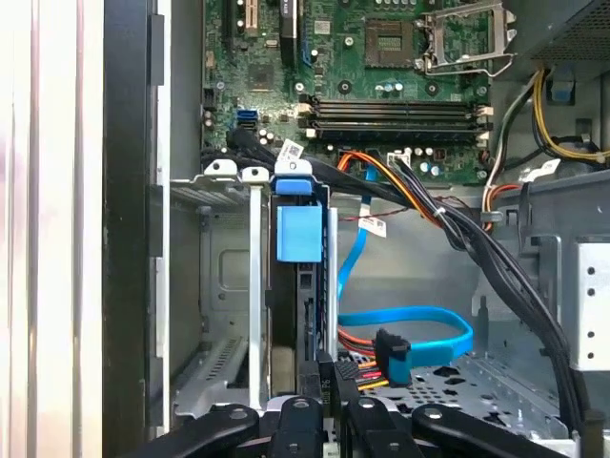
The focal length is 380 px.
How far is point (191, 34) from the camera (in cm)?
27.6
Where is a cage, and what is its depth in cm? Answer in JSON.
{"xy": [230, 287], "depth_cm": 33.3}
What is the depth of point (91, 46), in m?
0.334
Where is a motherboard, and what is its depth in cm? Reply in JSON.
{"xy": [381, 67], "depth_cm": 31.9}
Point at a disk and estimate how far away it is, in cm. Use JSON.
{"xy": [297, 239], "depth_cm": 17.8}
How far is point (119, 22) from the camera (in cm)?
16.0
